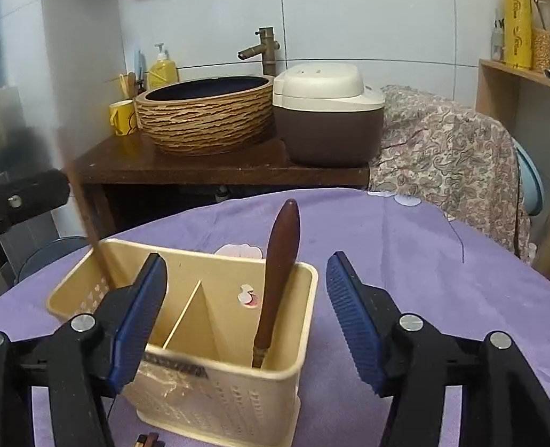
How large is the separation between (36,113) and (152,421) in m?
0.90

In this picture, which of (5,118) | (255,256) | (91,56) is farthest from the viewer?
(91,56)

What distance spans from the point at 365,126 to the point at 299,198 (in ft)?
0.73

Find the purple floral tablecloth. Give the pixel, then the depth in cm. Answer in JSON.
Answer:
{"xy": [433, 273], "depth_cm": 36.2}

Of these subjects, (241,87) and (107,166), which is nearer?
(107,166)

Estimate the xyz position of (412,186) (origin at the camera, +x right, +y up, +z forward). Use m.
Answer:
(0.288, 0.070, 0.641)

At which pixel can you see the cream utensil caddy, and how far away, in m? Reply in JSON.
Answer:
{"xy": [225, 396], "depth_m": 0.149}

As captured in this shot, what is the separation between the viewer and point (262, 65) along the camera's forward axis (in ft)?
3.01

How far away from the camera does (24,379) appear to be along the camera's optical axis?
0.06 meters

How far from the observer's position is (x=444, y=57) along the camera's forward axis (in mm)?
901

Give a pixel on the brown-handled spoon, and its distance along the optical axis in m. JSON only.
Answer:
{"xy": [278, 273], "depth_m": 0.169}

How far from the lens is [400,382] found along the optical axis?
0.229 feet

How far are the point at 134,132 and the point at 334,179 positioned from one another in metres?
0.69

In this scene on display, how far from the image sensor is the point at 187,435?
22.3 centimetres

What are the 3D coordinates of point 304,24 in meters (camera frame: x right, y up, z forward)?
(0.105, 0.622, 0.902)

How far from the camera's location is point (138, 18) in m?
0.92

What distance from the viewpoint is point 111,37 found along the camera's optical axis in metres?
0.90

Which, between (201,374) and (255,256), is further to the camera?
(255,256)

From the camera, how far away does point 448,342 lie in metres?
0.07

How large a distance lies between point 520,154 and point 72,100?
131.1cm
